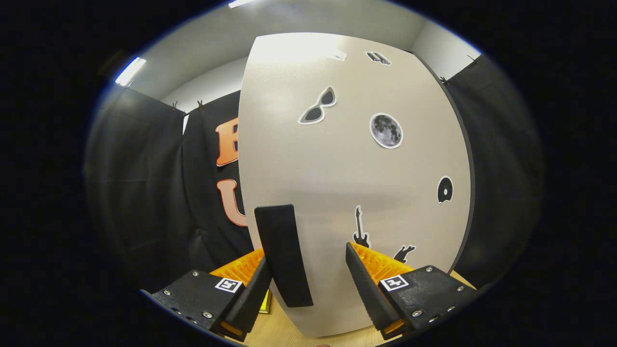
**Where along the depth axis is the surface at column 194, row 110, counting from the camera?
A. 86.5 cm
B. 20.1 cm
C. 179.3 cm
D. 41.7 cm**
A.

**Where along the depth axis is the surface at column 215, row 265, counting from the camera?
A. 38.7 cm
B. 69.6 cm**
B.

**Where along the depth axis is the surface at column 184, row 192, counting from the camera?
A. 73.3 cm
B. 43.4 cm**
A.

